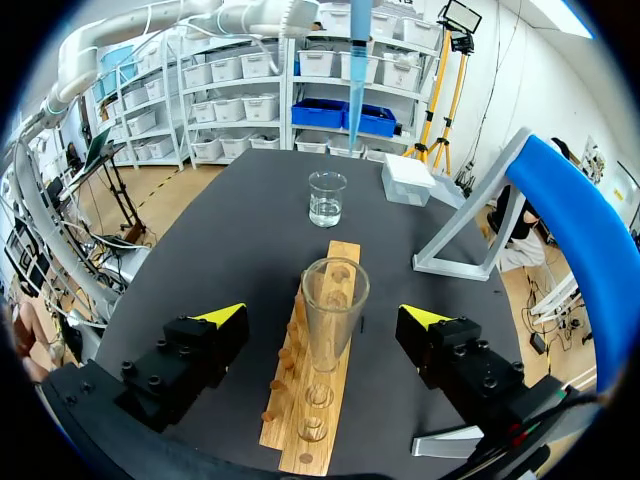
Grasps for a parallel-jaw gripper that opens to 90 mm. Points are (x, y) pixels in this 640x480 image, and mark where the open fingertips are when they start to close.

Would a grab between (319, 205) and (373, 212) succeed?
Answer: No

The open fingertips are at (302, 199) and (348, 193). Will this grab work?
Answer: Yes

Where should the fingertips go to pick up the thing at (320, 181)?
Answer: [[303, 194], [349, 198]]

